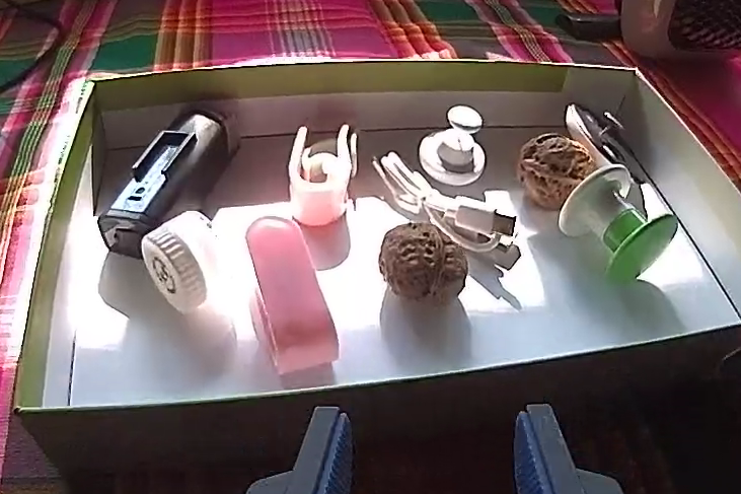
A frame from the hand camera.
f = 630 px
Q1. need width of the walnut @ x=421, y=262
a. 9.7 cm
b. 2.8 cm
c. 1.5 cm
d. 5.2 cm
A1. b

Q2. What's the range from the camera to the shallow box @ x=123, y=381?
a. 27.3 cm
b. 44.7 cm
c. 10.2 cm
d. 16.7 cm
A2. d

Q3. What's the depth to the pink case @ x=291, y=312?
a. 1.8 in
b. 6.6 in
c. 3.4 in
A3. b

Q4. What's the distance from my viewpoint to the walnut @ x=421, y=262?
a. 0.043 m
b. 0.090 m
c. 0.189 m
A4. c

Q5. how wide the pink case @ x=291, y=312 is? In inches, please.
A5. 0.7 in

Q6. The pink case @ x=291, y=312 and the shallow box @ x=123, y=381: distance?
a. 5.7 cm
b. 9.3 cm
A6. a

